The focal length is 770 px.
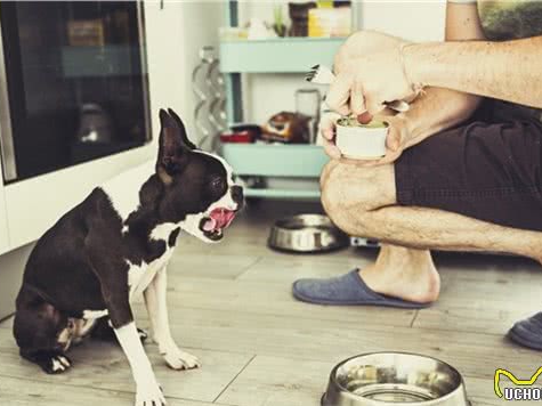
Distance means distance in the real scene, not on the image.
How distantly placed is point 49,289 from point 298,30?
4.89ft

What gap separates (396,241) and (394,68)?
20.7 inches

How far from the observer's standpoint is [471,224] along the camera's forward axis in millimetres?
1710

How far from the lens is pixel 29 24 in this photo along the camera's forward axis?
2.01 meters

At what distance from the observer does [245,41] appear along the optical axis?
260 centimetres

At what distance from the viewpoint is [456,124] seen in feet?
6.24

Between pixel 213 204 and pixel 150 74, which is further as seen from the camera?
pixel 150 74

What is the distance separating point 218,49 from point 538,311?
65.3 inches

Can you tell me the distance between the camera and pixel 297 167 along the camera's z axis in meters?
2.61

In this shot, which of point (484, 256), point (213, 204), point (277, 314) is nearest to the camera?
point (213, 204)

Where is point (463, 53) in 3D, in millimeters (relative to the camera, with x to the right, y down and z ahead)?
(361, -281, 1451)

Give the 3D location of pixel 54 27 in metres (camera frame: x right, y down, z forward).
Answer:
(-0.62, -0.50, 2.18)

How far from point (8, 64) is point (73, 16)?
50cm

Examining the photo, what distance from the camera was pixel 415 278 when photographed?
1.95 m

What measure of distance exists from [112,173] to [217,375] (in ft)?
2.90

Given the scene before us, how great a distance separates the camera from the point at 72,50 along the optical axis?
2257 millimetres

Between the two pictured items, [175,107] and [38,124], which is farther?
[175,107]

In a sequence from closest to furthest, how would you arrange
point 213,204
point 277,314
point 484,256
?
point 213,204, point 277,314, point 484,256

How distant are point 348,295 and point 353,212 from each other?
0.88ft

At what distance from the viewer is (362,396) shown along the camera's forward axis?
4.65 ft

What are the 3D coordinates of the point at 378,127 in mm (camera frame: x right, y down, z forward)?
(208, -148, 1503)

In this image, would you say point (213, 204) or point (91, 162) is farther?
point (91, 162)

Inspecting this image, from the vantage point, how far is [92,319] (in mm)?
1696
